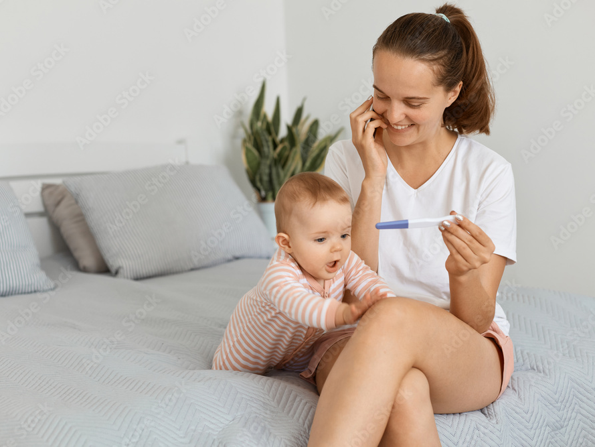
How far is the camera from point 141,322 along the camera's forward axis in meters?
1.63

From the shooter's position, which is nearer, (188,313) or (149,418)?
(149,418)

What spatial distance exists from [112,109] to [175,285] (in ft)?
3.56

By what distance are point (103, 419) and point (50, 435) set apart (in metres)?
0.09

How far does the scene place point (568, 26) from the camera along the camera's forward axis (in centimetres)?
221

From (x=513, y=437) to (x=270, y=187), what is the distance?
6.86 ft

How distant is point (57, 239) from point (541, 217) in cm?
215

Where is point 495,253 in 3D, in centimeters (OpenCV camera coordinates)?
(46, 7, 126)

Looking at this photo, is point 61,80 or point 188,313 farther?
point 61,80

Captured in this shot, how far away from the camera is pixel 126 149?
265cm

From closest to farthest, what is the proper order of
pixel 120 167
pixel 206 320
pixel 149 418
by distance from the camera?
pixel 149 418 → pixel 206 320 → pixel 120 167

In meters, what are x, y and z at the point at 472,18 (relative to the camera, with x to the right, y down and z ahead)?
(0.77, -0.91, 2.42)

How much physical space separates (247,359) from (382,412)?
14.7 inches

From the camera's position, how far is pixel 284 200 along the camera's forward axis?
3.76ft

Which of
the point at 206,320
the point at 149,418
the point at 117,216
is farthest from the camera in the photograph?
the point at 117,216

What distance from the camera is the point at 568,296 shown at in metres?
1.70

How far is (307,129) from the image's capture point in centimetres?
317

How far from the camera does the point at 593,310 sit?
5.26ft

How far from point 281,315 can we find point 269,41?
263 centimetres

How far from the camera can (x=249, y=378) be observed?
1.11 metres

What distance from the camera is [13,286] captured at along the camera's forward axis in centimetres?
185

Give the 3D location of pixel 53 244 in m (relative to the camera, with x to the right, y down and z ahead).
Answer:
(-1.09, 0.10, 2.43)

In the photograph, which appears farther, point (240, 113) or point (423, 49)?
point (240, 113)
